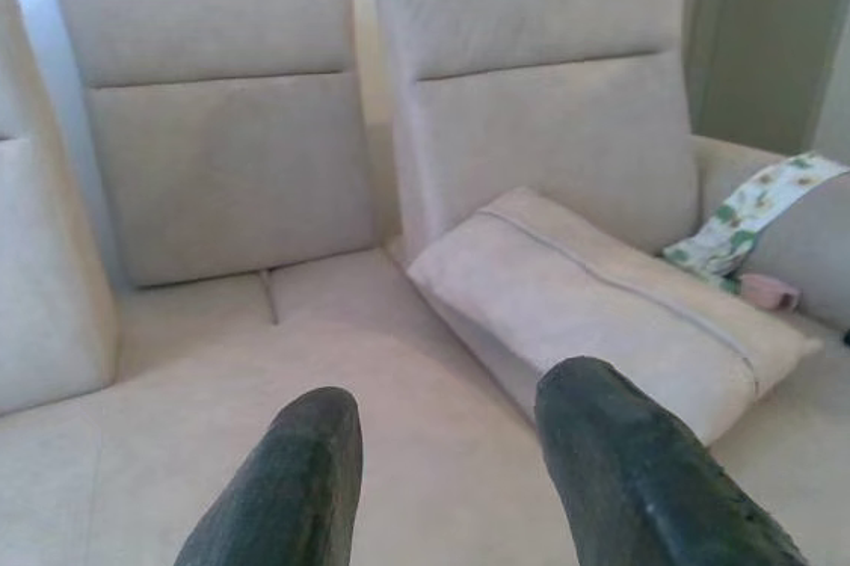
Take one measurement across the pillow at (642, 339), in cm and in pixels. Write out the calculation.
Real size ≈ 50.6 cm
Edges: (444, 236), (755, 399)
Apparent size = sqrt((755 - 444)^2 + (399 - 236)^2) = 351 px
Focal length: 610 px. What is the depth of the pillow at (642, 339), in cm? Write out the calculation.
Depth = focal length * real size / apparent size = 610 * 50.6 / 351 = 87.9 cm
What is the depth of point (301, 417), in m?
0.083
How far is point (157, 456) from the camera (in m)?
0.794
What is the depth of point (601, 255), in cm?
89.6
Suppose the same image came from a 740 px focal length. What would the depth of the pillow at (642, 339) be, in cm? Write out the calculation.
Depth = focal length * real size / apparent size = 740 * 50.6 / 351 = 106.7 cm
